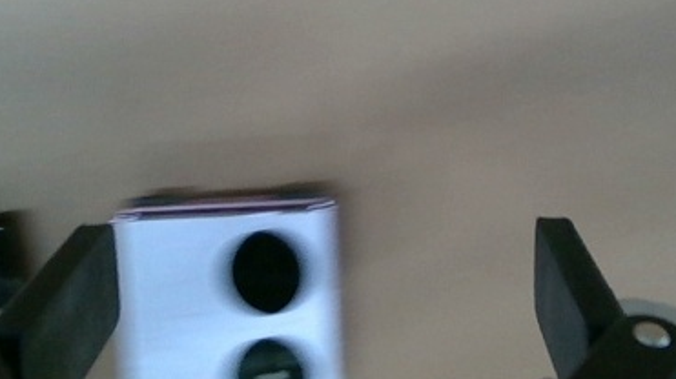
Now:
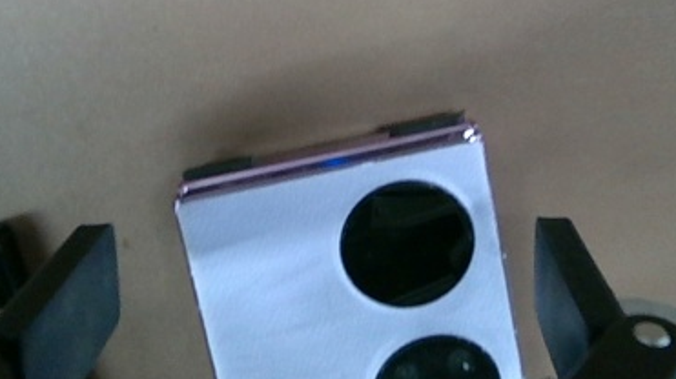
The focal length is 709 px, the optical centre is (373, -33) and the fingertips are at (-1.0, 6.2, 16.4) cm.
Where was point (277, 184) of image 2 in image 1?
[191, 219]
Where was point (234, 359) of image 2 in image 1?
[144, 331]
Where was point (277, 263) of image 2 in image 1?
[182, 272]
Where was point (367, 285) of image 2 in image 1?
[237, 296]
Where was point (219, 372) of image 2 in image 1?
[133, 338]
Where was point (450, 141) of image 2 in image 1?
[308, 208]
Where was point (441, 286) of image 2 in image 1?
[287, 305]
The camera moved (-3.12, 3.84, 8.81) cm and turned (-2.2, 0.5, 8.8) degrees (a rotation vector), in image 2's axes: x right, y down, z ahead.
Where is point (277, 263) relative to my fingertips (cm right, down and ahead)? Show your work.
In image 1: (182, 272)
Lens distortion: small
With the camera's turn undone = (182, 272) rotated by (2.2, -0.5, -8.8) degrees = (225, 266)
Shift in x = 225 - 277 = -52 px
Pixels from centre = 225 - 373 = -148 px
Depth = (focal length * move right - pixels from centre * move ahead) / shift = (709 * (-3.12) - (-148) * 8.81) / (-52) = (-2212.08 - (-1303.88)) / (-52) = -908.2 / (-52) = 17.5 cm
Right of the camera = (x - centre x) * depth / focal length = (277 - 373) * 17.5 / 709 = -2.4 cm
Down from the camera = (y - centre y) * depth / focal length = (263 - (-33)) * 17.5 / 709 = 7.3 cm
Offset = (right, down, depth) - fingertips = (-2.4, 7.3, 17.5) - (-1.0, 6.2, 16.4) = (-1.4, 1.1, 1.1) cm
If I closed now, would that point be between the fingertips? maybe
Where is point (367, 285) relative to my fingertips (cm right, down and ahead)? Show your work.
In image 1: (237, 296)
Lens distortion: small
With the camera's turn undone = (237, 296) rotated by (2.2, -0.5, -8.8) degrees = (282, 281)
Shift in x = 282 - 367 = -85 px
Pixels from centre = 282 - 373 = -91 px
Depth = (focal length * move right - pixels from centre * move ahead) / shift = (709 * (-3.12) - (-91) * 8.81) / (-85) = (-2212.08 - (-801.71)) / (-85) = -1410.37 / (-85) = 16.6 cm
Right of the camera = (x - centre x) * depth / focal length = (367 - 373) * 16.6 / 709 = -0.1 cm
Down from the camera = (y - centre y) * depth / focal length = (285 - (-33)) * 16.6 / 709 = 7.4 cm
Offset = (right, down, depth) - fingertips = (-0.1, 7.4, 16.6) - (-1.0, 6.2, 16.4) = (0.9, 1.2, 0.2) cm
If I closed now, would that point be between the fingertips? maybe
